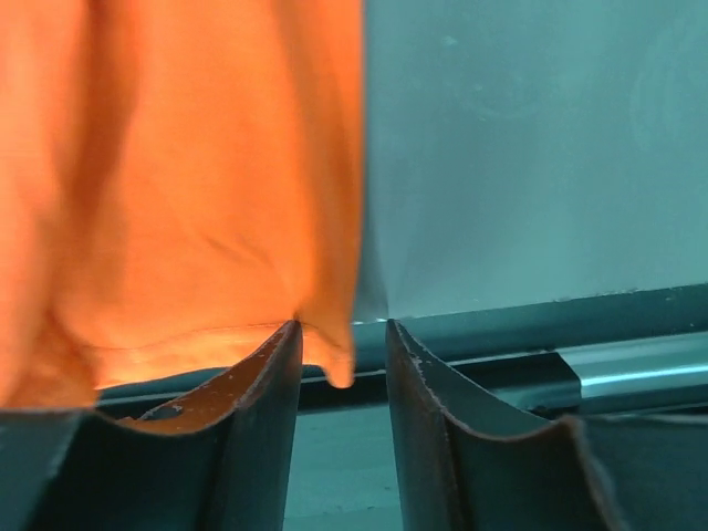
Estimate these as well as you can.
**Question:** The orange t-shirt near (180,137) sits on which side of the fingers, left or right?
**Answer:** left

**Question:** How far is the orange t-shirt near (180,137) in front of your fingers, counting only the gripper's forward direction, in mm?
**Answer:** 25

